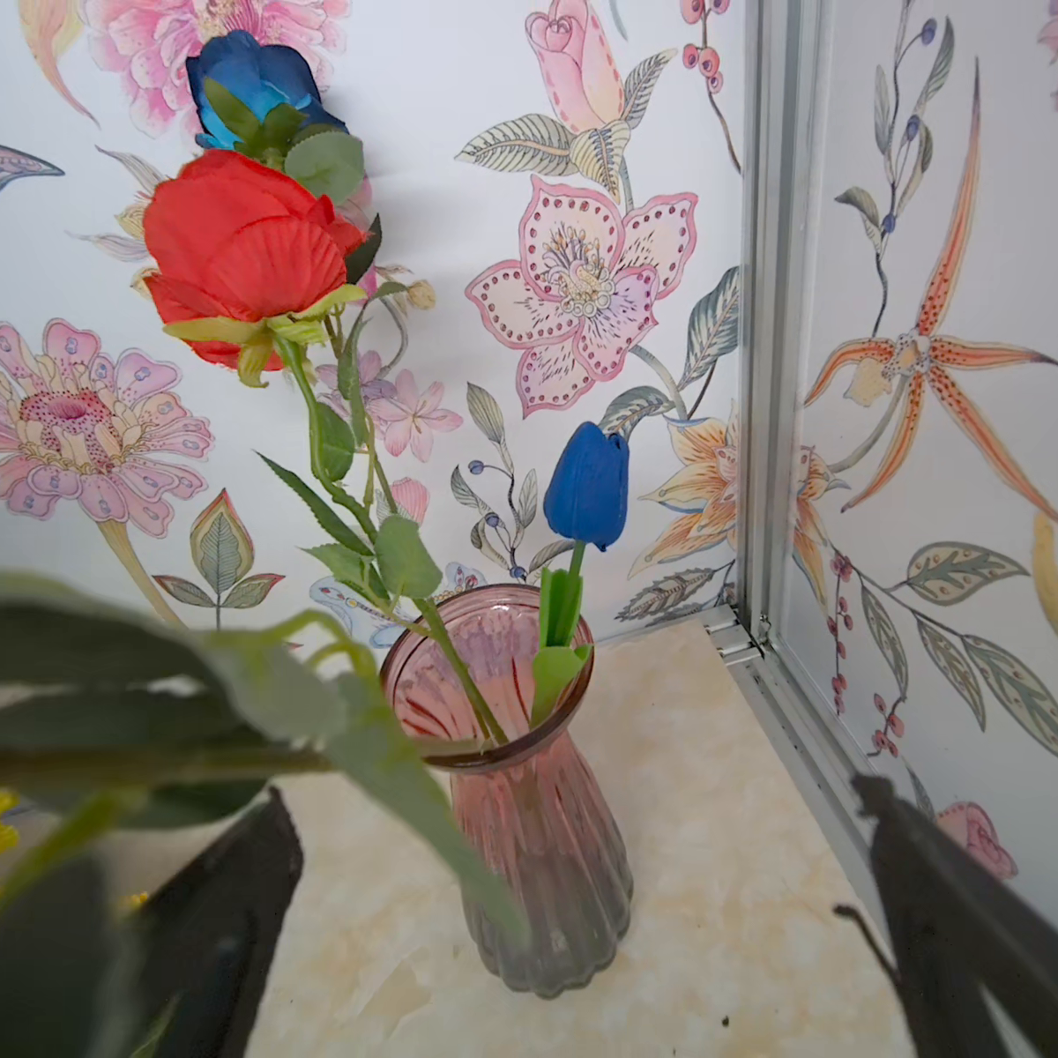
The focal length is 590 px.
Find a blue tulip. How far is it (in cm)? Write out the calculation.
Location: (590, 479)
Opposite edges: (554, 471), (626, 498)
Span in pixels = √((626 − 554)² + (498 − 471)²) = 77 px
Actual span ≈ 2.9 cm
Depth = focal length × actual span / span in pixels = 590 × 2.9 / 77 = 22.2 cm
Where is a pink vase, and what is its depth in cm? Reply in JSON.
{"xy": [531, 809], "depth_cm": 27.8}
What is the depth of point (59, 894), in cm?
6.4
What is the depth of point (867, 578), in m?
0.431
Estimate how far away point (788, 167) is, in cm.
38.6
